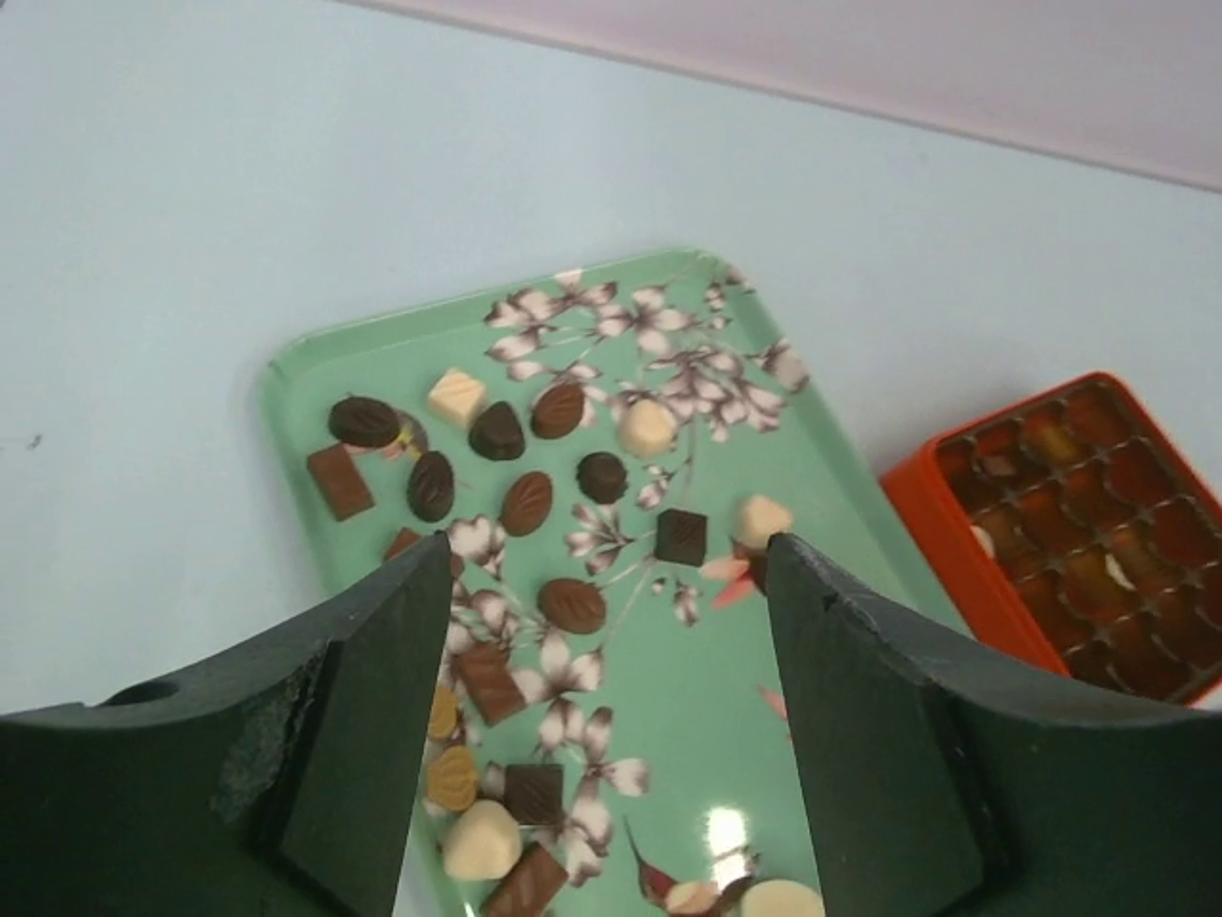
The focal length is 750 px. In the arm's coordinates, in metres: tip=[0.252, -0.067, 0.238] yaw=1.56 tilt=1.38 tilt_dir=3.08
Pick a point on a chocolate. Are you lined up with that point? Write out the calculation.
Chocolate: at (333, 469)
Where the gripper would land, going straight down: (502, 728)
Error right in the picture ≈ -0.092 m
Error up in the picture ≈ 0.117 m
Picture right, in the arm's axes = (cos(yaw), sin(yaw)) = (cos(1.56), sin(1.56)) = (0.011, 1.000)
Picture up, in the arm's axes = (-sin(yaw), cos(yaw)) = (-1.000, 0.011)
Move = error right × picture right + error up × picture up = -0.092 × (0.011, 1.000) + 0.117 × (-1.000, 0.011) = (-0.118, -0.091) m
Goal = tip + move = (0.252, -0.067) + (-0.118, -0.091) = (0.134, -0.158) m
Distance to move = √((-0.118)² + (-0.091)²) = 0.149 m
Lined up (within 0.02 m)? 0.149 ≥ 0.02, so no
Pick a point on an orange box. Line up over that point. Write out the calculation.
Orange box: at (1058, 514)
Where the gripper would land, going straight down: (502, 728)
Error right in the picture ≈ 0.314 m
Error up in the picture ≈ 0.122 m
Picture right, in the arm's axes = (cos(yaw), sin(yaw)) = (cos(1.56), sin(1.56)) = (0.011, 1.000)
Picture up, in the arm's axes = (-sin(yaw), cos(yaw)) = (-1.000, 0.011)
Move = error right × picture right + error up × picture up = 0.314 × (0.011, 1.000) + 0.122 × (-1.000, 0.011) = (-0.119, 0.315) m
Goal = tip + move = (0.252, -0.067) + (-0.119, 0.315) = (0.133, 0.248) m
Distance to move = √((-0.119)² + 0.315²) = 0.337 m
Lined up already (within 0.02 m)? 0.337 ≥ 0.02, so no
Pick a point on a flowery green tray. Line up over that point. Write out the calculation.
Flowery green tray: at (659, 711)
Where the gripper would land, going straight down: (502, 728)
Error right in the picture ≈ 0.077 m
Error up in the picture ≈ 0.010 m
Picture right, in the arm's axes = (cos(yaw), sin(yaw)) = (cos(1.56), sin(1.56)) = (0.011, 1.000)
Picture up, in the arm's axes = (-sin(yaw), cos(yaw)) = (-1.000, 0.011)
Move = error right × picture right + error up × picture up = 0.077 × (0.011, 1.000) + 0.010 × (-1.000, 0.011) = (-0.009, 0.077) m
Goal = tip + move = (0.252, -0.067) + (-0.009, 0.077) = (0.243, 0.010) m
Distance to move = √((-0.009)² + 0.077²) = 0.078 m
Lined up already (within 0.02 m)? 0.078 ≥ 0.02, so no
